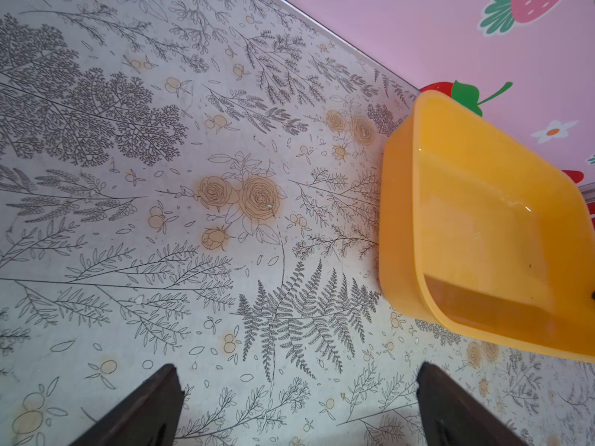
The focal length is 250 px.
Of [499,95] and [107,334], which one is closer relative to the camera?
[107,334]

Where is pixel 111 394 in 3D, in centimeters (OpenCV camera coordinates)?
(-12.1, 10.5, 16.3)

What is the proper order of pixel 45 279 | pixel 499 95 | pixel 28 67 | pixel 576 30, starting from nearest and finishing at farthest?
pixel 45 279
pixel 28 67
pixel 576 30
pixel 499 95

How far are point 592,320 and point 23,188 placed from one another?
645mm

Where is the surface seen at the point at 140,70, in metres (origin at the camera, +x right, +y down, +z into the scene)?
(-0.134, -0.123, 0.220)

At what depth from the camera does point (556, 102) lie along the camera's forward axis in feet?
1.365

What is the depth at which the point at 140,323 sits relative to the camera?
0.179 meters

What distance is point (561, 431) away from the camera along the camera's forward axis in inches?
13.31

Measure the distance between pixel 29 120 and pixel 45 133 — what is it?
1.2 cm

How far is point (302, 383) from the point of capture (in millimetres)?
213

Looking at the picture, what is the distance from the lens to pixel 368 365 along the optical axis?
24.2 cm

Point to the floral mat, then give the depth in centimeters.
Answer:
[148,193], 20.0 centimeters

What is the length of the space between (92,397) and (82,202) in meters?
0.122

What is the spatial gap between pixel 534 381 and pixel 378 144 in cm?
38.2

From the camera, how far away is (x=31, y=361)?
6.02 inches

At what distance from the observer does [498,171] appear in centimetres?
36.7

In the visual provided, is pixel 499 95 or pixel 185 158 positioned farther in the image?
pixel 499 95

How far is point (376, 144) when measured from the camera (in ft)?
1.043
